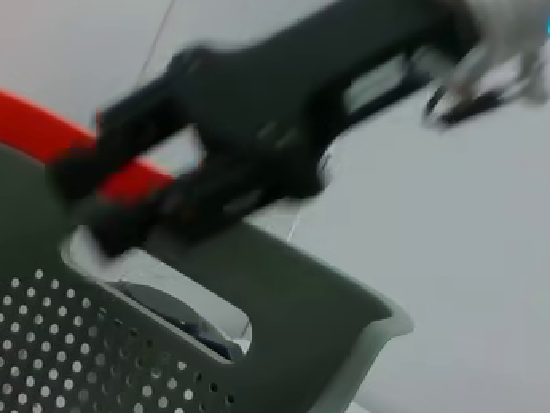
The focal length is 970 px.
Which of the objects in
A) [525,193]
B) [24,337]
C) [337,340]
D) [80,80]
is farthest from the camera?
[525,193]

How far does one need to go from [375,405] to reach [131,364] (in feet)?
1.713

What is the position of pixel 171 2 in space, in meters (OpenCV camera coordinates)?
(-0.068, -0.133, 0.640)

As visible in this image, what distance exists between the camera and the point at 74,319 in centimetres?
47.6

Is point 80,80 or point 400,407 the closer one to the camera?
point 80,80

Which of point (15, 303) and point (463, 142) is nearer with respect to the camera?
point (15, 303)

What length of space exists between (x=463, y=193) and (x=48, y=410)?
0.534 metres

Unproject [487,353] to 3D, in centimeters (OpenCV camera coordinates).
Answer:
(19.2, 13.4, 90.3)

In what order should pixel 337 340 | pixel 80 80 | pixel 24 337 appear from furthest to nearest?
1. pixel 80 80
2. pixel 24 337
3. pixel 337 340

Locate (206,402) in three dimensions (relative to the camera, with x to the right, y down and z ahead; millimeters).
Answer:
(-31, 91, 443)

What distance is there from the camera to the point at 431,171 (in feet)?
3.031

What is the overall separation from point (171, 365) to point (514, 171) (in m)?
0.521

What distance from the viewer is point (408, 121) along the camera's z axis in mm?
930

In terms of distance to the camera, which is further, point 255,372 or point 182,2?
point 182,2

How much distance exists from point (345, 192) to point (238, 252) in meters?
0.525

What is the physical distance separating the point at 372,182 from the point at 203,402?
1.747 ft

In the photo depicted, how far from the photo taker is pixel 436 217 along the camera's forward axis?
924mm

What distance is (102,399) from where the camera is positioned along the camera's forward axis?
1.525 feet

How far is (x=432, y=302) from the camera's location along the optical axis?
36.39 inches

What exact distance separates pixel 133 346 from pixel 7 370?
73 mm

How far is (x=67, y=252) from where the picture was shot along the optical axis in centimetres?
48.1

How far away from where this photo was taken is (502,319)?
2.948 ft

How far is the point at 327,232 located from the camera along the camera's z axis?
96.9cm
